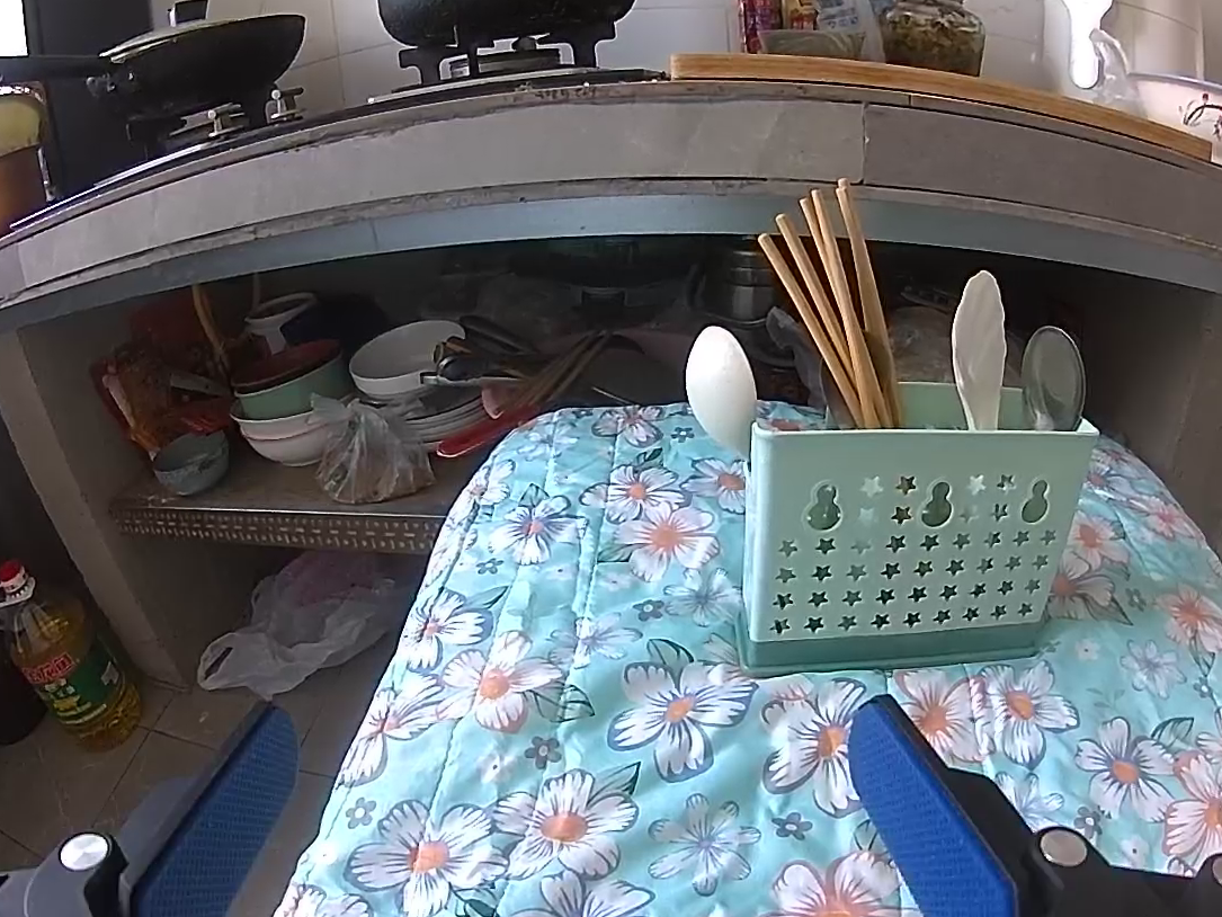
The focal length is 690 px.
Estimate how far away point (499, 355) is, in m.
0.800
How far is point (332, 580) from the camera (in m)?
1.113
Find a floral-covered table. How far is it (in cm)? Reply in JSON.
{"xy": [630, 884], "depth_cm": 27.1}
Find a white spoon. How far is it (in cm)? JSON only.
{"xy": [719, 388], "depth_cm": 32.1}
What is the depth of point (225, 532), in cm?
82.0
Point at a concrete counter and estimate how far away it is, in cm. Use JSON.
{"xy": [571, 140], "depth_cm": 41.4}
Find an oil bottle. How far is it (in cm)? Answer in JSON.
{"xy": [58, 659], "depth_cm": 81.7}
